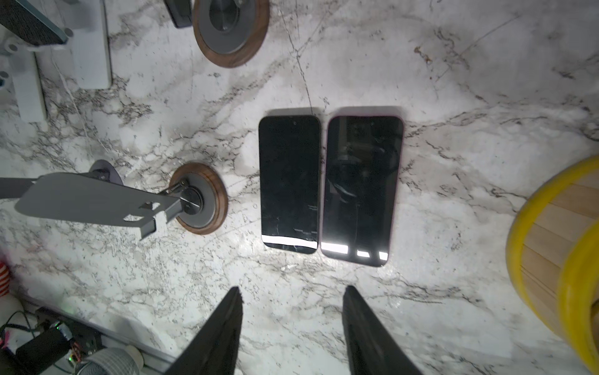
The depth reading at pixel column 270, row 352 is 30 cm.
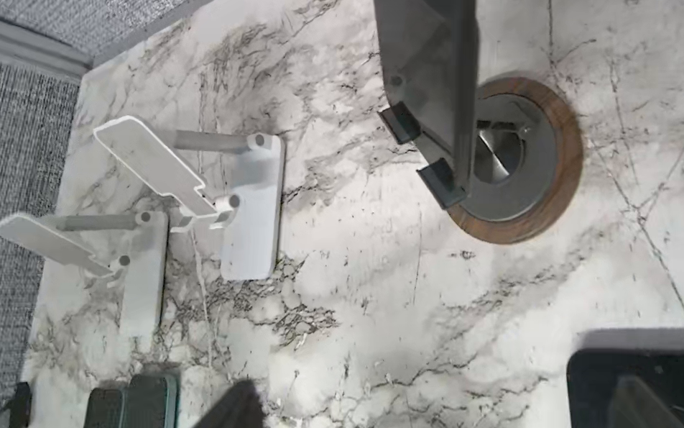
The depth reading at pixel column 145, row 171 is 40 cm.
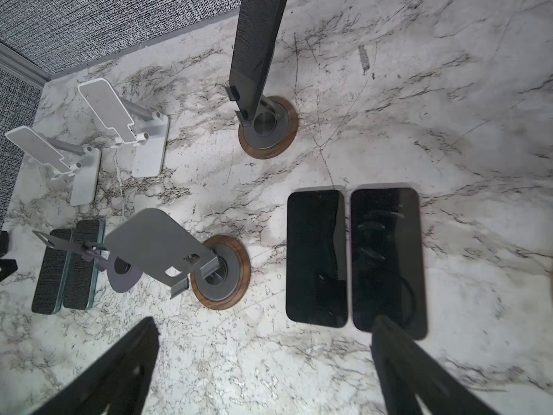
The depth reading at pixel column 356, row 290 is 27 cm.
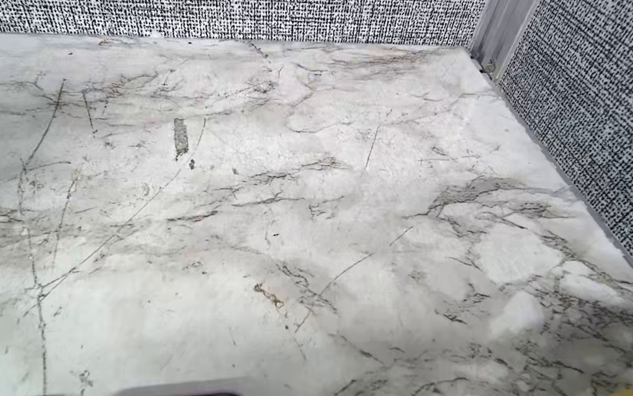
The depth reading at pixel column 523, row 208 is 27 cm.
